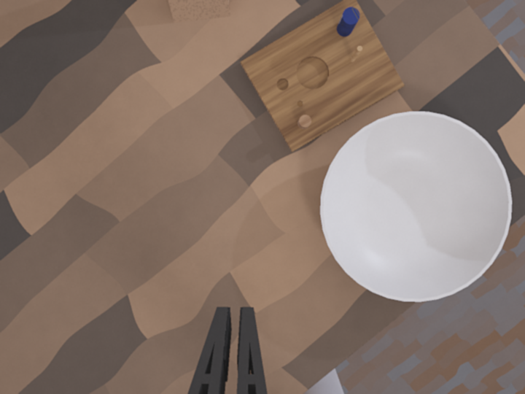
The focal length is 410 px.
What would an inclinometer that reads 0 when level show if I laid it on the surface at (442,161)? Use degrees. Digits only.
31
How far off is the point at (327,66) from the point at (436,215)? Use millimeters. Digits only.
204
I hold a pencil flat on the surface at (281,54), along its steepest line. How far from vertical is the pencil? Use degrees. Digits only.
90
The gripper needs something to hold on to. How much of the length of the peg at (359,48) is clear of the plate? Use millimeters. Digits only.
37
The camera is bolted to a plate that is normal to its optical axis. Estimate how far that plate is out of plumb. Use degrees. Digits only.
88
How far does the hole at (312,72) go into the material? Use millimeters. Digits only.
5
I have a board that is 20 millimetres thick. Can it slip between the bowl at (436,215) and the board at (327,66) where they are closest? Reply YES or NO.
YES
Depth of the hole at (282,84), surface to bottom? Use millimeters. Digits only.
4
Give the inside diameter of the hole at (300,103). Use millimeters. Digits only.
7
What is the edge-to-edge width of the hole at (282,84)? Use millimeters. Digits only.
13
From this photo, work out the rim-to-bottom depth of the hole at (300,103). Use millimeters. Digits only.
3
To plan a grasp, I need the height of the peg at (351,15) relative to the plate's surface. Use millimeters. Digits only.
36
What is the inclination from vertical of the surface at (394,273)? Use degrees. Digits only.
48
